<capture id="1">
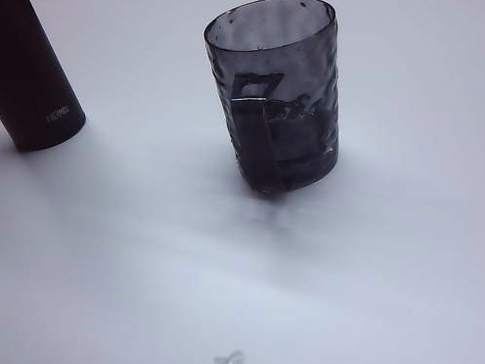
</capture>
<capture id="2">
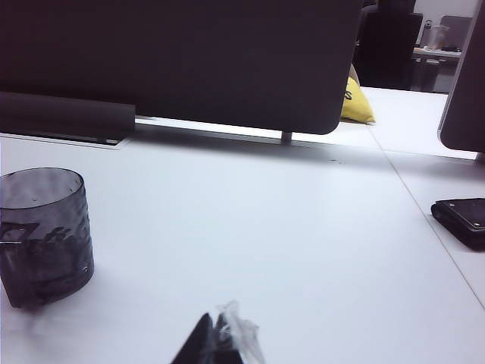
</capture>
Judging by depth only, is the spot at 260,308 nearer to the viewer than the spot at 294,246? Yep
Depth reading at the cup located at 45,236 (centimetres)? 27.7 centimeters
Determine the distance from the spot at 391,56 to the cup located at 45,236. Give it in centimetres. 305.7 centimeters
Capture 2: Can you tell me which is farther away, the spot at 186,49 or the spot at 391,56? The spot at 391,56
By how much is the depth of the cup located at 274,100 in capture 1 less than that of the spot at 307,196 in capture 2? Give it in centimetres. 27.5 centimeters
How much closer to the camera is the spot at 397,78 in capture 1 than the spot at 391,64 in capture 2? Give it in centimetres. 246.7 centimeters
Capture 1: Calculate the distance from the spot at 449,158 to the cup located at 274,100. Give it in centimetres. 12.8 centimeters
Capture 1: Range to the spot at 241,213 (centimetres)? 28.3 centimeters
